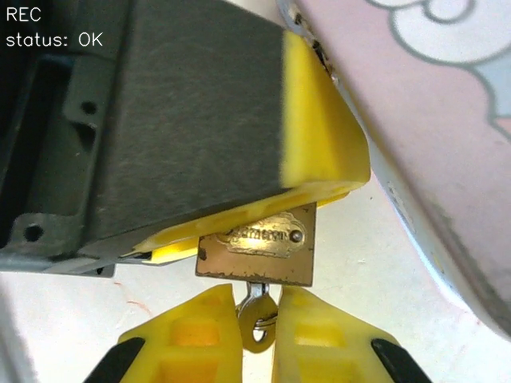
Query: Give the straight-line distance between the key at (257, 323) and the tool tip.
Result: 12 mm.
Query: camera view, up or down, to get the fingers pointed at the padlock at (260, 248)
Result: Up.
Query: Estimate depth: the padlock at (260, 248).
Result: 77 mm.
